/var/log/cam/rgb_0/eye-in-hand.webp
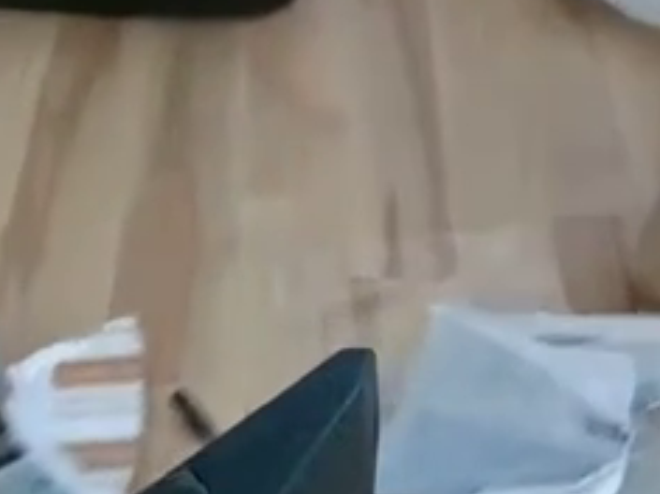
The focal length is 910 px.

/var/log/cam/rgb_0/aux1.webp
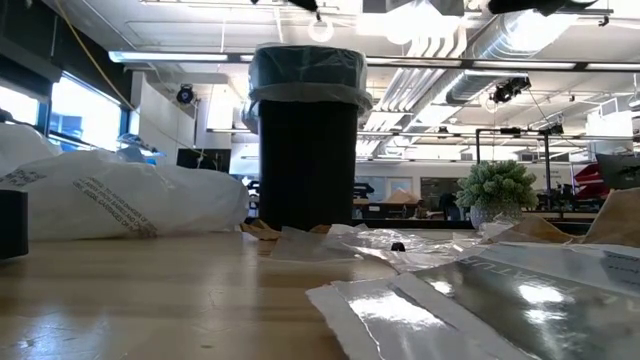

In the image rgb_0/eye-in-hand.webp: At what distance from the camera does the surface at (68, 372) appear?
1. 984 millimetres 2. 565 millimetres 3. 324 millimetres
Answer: 3
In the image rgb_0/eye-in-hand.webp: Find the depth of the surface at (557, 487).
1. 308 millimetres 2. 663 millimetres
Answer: 1
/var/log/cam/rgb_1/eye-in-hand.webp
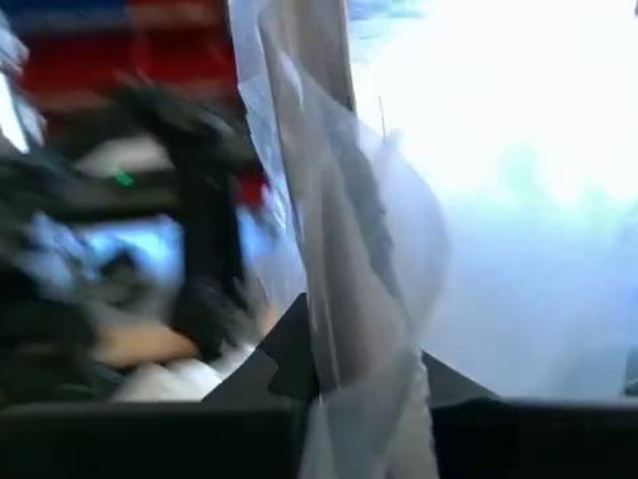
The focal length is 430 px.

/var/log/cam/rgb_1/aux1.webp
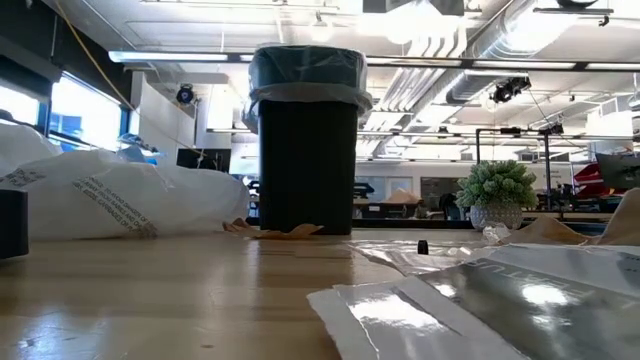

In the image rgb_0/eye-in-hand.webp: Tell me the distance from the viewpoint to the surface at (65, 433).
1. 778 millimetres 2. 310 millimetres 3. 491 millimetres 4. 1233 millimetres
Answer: 2
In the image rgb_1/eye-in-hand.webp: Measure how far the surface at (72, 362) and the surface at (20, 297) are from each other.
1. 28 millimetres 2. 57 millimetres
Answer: 2
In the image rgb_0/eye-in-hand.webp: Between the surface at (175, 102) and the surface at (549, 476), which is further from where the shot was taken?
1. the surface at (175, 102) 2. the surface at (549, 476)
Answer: 1
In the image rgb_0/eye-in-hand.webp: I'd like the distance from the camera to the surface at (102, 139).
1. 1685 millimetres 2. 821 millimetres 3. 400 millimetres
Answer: 3
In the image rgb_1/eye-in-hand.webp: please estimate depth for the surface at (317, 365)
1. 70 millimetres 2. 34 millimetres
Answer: 1
